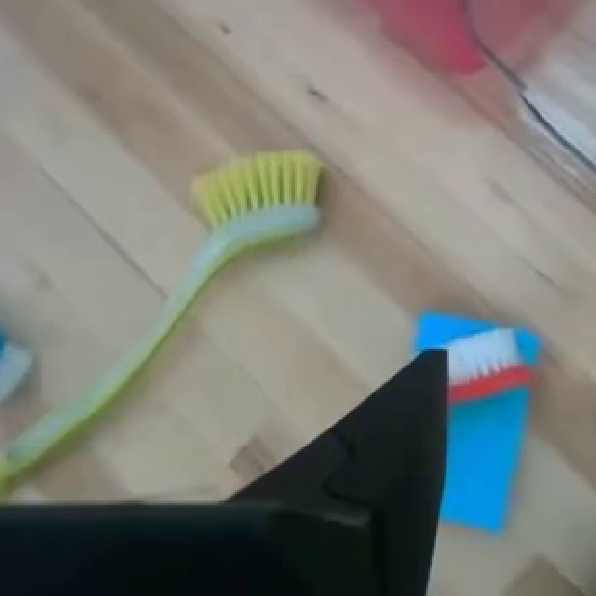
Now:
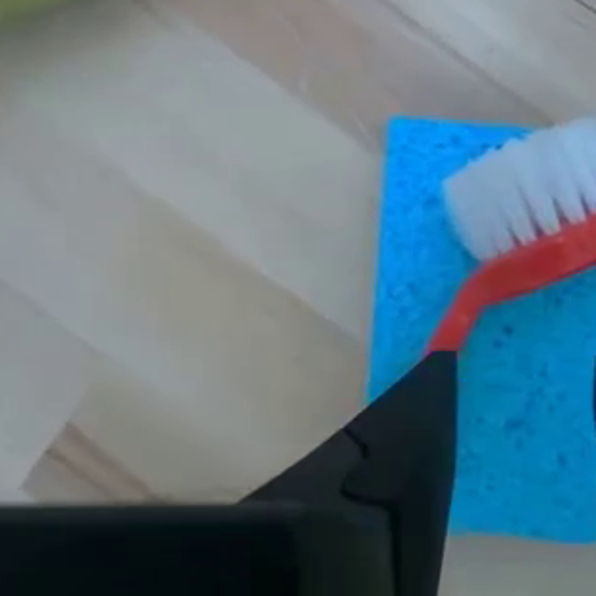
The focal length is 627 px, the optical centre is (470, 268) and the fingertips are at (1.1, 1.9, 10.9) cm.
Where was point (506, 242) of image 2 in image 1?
[462, 377]
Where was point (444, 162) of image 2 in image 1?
[450, 340]
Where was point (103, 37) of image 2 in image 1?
[301, 256]
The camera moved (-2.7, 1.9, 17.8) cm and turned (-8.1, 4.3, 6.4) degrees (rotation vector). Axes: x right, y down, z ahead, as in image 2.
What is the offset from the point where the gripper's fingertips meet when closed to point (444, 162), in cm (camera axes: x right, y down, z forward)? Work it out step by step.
Same point in image 1: (450, 340)
Lens distortion: small
Without the rotation = (450, 340) rotated by (8.1, -4.3, -6.4) degrees = (406, 256)
Parallax in y = 256 - 162 = 94 px
Pixels from centre = 256 - 268 = -12 px
Depth = (focal length · move down - pixels from centre · move ahead) / parallax = (627 · 1.9 - (-12) · 17.8) / 94 = (1191.3 - (-213.6)) / 94 = 1404.9 / 94 = 14.9 cm
Right of the camera = (x - centre x) · depth / focal length = (444 - 470) · 14.9 / 627 = -0.6 cm
Down from the camera = (y - centre y) · depth / focal length = (162 - 268) · 14.9 / 627 = -2.5 cm
Offset = (right, down, depth) - fingertips = (-0.6, -2.5, 14.9) - (1.1, 1.9, 10.9) = (-1.7, -4.4, 4.0) cm
Would closing now pinch that exact spot? no
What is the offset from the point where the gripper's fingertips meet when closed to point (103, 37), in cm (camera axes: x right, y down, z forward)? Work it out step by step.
Same point in image 1: (301, 256)
Lens distortion: small
Without the rotation = (301, 256) rotated by (8.1, -4.3, -6.4) degrees = (242, 188)
Parallax in y = 188 - 37 = 151 px
Pixels from centre = 188 - 268 = -80 px
Depth = (focal length · move down - pixels from centre · move ahead) / parallax = (627 · 1.9 - (-80) · 17.8) / 151 = (1191.3 - (-1424)) / 151 = 2615.3 / 151 = 17.3 cm
Right of the camera ≈ -10.3 cm
Down from the camera ≈ -6.4 cm
Offset = (right, down, depth) - fingertips = (-10.3, -6.4, 17.3) - (1.1, 1.9, 10.9) = (-11.4, -8.3, 6.4) cm
Would closing now pinch that exact spot? no
